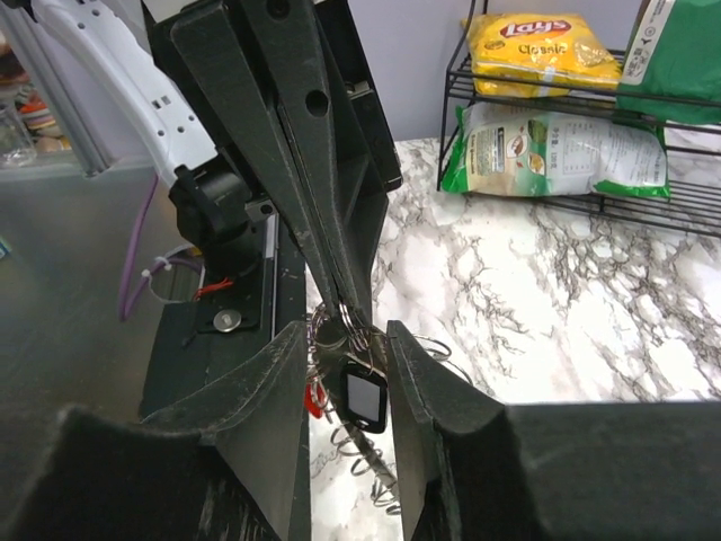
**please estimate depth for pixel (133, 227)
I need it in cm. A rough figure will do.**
It's roughly 61 centimeters from the lens.

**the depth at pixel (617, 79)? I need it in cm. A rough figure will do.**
It's roughly 46 centimeters from the lens.

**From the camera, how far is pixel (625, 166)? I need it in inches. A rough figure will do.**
Looks like 20 inches.

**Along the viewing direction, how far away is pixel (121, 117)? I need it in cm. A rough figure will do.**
68 centimeters, roughly.

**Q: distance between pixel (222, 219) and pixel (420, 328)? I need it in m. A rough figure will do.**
Best guess: 0.23 meters.

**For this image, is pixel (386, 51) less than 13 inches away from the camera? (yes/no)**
no

